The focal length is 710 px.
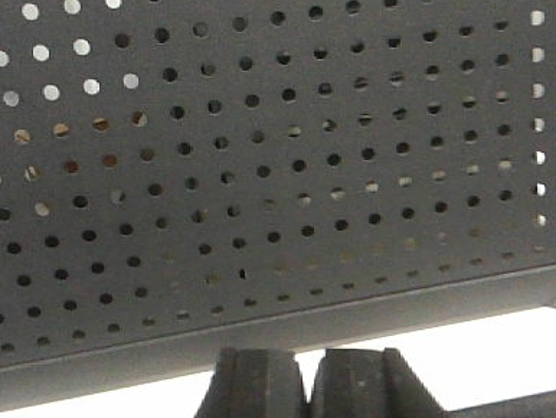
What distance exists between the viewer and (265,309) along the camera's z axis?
1.140 ft

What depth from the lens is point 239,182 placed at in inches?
12.77

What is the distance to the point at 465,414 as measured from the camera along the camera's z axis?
0.34 metres

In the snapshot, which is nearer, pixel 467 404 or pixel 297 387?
pixel 297 387

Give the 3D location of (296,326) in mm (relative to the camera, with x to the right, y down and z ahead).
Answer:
(9, 59, 353)

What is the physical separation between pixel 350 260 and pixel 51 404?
161mm

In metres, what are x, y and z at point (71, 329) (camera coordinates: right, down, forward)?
(-0.097, 0.057, 0.341)

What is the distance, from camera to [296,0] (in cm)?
30.1

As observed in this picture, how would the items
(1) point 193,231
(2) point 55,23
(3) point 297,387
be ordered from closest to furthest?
(3) point 297,387 < (2) point 55,23 < (1) point 193,231

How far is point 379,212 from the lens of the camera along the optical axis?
33.6 centimetres

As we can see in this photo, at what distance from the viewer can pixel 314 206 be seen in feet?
1.09

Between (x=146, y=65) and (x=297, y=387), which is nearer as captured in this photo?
(x=297, y=387)

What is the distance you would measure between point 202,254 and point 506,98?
0.518 ft

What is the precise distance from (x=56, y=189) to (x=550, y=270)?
24.1cm

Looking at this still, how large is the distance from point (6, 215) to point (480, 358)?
0.757 feet

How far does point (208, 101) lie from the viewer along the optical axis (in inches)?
12.25

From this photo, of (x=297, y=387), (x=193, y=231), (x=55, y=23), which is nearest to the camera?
(x=297, y=387)

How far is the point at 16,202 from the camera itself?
0.32 m

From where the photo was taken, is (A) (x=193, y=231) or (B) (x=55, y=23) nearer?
(B) (x=55, y=23)

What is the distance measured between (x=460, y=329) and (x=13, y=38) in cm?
24.7

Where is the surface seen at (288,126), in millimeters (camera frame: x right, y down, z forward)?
(5, -37, 318)

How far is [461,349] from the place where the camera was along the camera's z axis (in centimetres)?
34.8

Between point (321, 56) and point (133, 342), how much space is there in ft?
0.53
